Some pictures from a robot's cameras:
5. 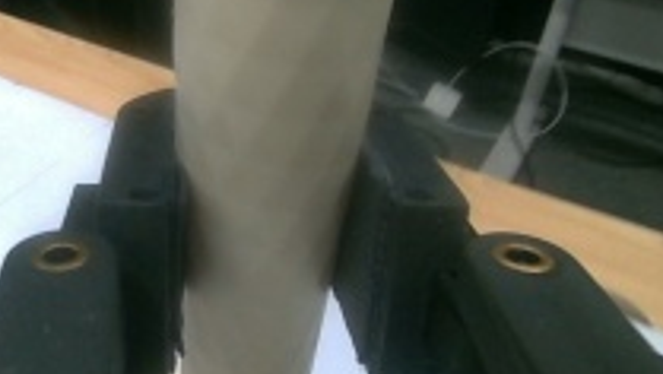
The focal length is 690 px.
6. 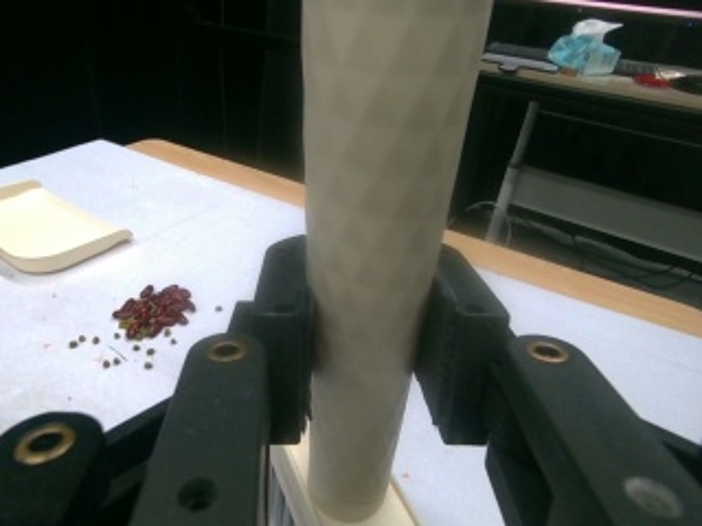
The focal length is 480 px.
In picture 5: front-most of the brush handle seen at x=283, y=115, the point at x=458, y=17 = The brush handle seen at x=283, y=115.
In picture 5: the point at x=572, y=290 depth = 7.2 cm.
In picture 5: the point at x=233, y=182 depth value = 8.0 cm.
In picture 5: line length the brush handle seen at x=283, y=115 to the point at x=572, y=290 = 3.2 cm.
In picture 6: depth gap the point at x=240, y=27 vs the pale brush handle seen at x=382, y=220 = 148.0 cm.
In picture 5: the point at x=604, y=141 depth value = 174.5 cm.
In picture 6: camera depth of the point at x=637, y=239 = 161.3 cm.
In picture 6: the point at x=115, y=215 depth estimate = 50.2 cm.
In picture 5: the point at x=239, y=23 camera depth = 6.8 cm.
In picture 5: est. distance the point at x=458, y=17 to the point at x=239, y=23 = 172.6 cm.
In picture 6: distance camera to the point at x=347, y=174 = 6.9 cm.
